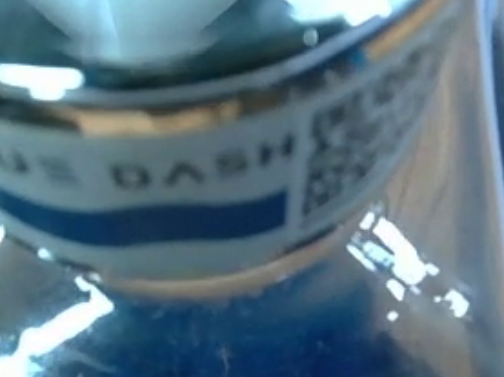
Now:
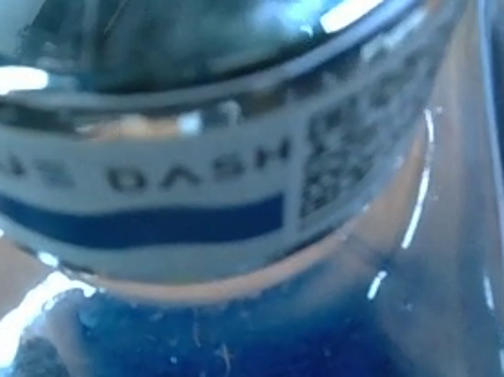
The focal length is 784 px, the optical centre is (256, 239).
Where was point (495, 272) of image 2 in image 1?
moved
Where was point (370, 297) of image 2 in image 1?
moved
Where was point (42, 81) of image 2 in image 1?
moved
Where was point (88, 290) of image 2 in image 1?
moved
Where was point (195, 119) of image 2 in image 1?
moved
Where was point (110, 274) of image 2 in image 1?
moved
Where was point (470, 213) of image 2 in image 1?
moved
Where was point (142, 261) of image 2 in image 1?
moved
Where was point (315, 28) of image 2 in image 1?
moved
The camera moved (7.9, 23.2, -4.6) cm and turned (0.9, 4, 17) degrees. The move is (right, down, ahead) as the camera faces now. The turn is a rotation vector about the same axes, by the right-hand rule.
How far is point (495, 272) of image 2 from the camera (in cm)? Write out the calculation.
In image 1: it moved, so can't triangulate
Estimated depth ≈ 7.9 cm
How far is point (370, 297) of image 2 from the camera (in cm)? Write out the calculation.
In image 1: it moved, so can't triangulate
Estimated depth ≈ 7.7 cm
